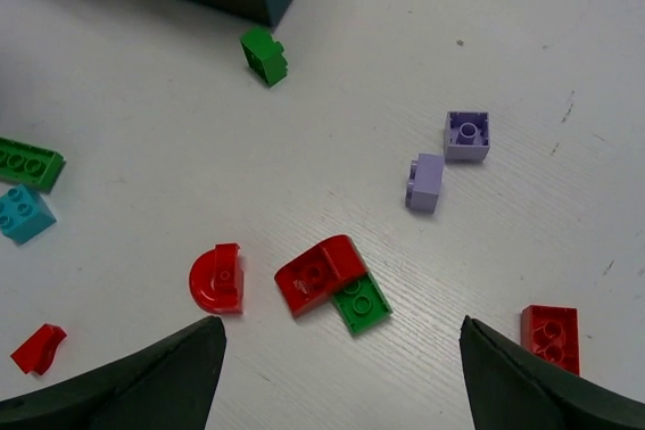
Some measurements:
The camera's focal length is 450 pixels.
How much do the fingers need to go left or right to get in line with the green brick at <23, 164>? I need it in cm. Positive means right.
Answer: -27.1
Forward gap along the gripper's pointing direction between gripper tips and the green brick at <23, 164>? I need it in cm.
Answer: 21.6
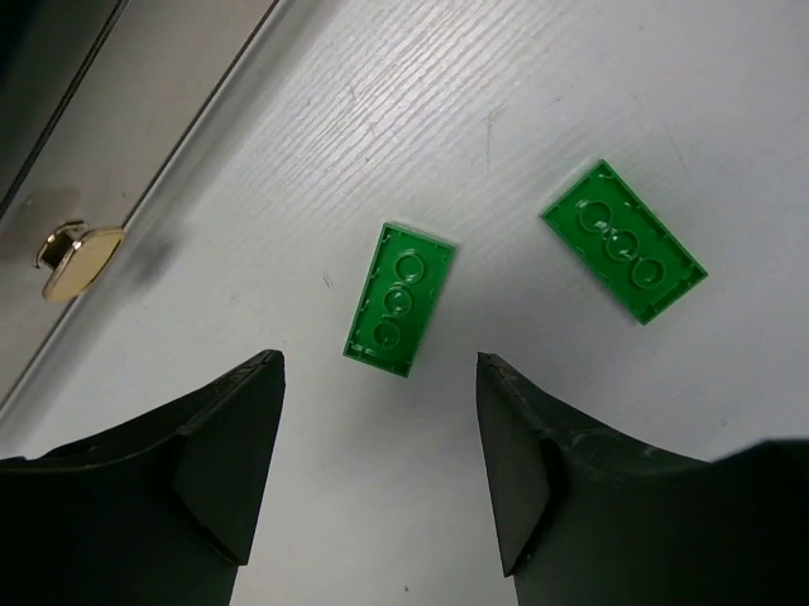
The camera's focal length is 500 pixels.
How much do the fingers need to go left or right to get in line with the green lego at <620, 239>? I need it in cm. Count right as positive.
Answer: 9.7
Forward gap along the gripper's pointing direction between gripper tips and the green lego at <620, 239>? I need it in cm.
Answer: 6.9
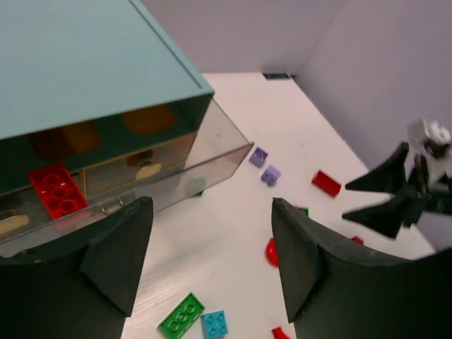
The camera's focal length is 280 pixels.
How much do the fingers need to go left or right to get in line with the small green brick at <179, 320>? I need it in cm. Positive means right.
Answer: -5.2
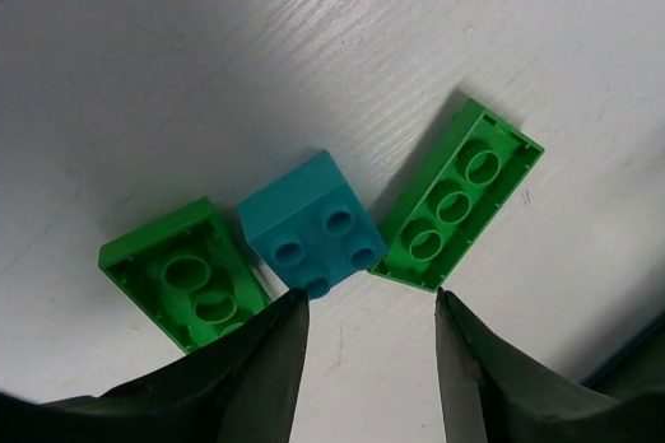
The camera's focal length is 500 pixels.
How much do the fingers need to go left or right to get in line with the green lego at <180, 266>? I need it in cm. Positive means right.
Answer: -5.4
